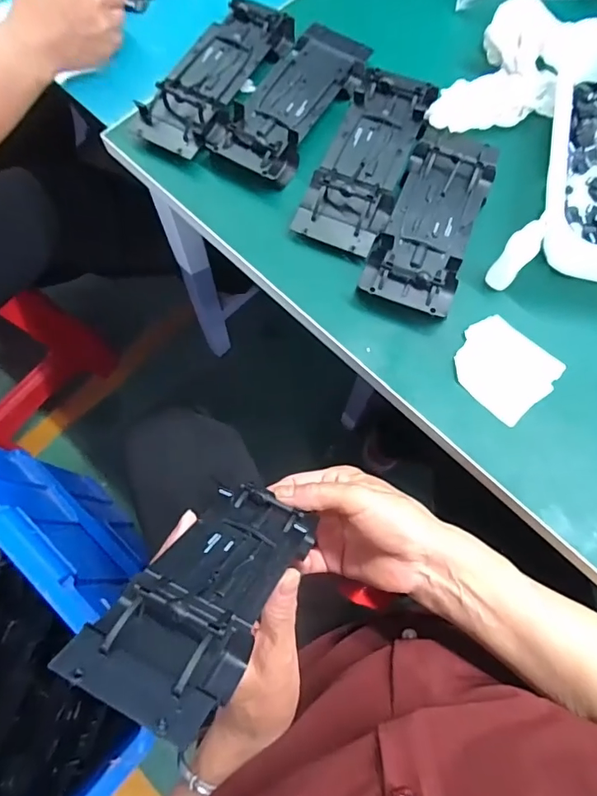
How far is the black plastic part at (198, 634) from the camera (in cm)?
27.7
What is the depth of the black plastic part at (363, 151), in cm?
42.9
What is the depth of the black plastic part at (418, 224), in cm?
41.0
